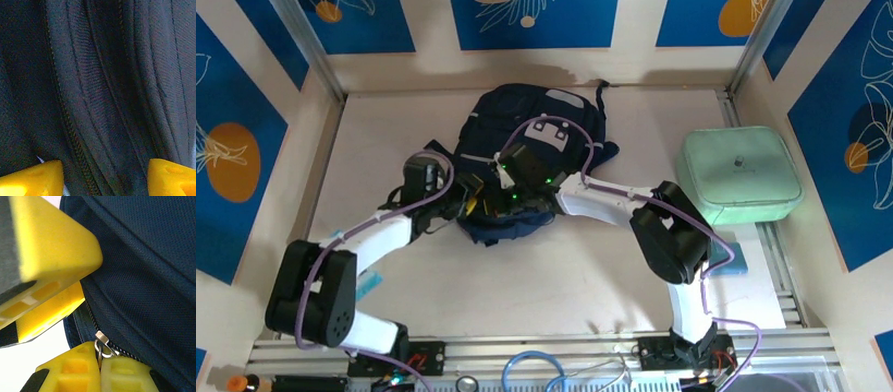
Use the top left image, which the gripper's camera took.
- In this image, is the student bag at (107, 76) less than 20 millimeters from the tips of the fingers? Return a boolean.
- False
